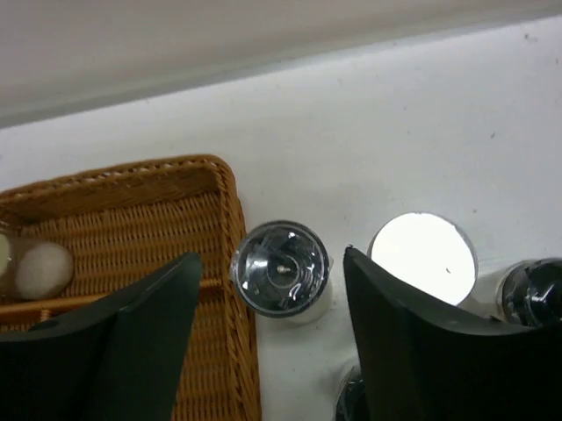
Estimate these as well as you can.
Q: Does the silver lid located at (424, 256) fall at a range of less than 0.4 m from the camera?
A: Yes
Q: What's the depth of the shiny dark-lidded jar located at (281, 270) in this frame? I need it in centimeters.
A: 21.9 cm
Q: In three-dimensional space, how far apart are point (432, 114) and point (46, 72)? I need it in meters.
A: 0.470 m
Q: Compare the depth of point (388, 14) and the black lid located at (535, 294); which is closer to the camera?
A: The black lid located at (535, 294)
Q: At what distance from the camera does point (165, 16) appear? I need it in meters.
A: 0.370 m
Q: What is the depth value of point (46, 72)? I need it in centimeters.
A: 42.6 cm
